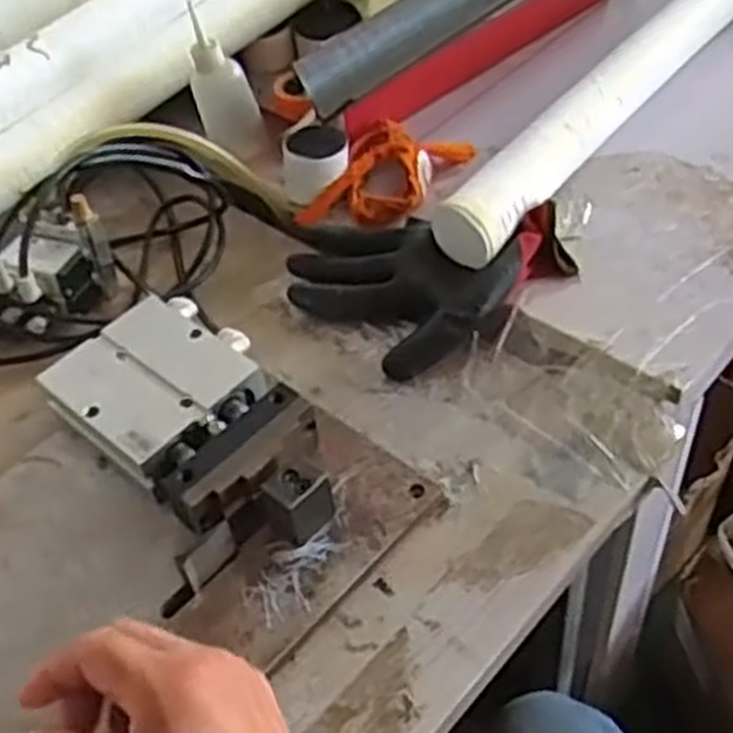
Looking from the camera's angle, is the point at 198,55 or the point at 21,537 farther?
the point at 198,55

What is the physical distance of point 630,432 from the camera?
566 mm

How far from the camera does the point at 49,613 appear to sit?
517 mm

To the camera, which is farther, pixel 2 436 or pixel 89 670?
pixel 2 436

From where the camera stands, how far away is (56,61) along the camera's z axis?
2.416 feet

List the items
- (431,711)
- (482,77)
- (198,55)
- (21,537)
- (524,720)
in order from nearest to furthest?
(431,711), (21,537), (524,720), (198,55), (482,77)

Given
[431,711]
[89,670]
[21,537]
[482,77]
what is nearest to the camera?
[89,670]

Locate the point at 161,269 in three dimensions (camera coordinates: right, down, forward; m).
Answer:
(-0.164, -0.078, 0.731)

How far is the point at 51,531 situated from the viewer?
1.814 ft

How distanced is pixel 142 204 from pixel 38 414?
9.43 inches

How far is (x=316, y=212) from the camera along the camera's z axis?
727mm

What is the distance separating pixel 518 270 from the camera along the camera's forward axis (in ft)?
2.066

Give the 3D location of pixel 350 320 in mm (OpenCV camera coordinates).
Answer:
(-12, -33, 671)

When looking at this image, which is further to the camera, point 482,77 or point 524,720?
point 482,77

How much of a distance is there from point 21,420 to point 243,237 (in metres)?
0.233

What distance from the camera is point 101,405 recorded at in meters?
0.565

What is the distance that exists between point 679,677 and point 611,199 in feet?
2.055

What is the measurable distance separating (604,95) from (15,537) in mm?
534

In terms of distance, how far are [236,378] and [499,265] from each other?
0.199 metres

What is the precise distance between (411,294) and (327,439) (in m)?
0.126

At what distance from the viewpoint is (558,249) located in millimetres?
658

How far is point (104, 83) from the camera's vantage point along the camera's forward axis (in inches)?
29.76

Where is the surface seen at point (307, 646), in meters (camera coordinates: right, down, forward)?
(-0.031, 0.150, 0.495)
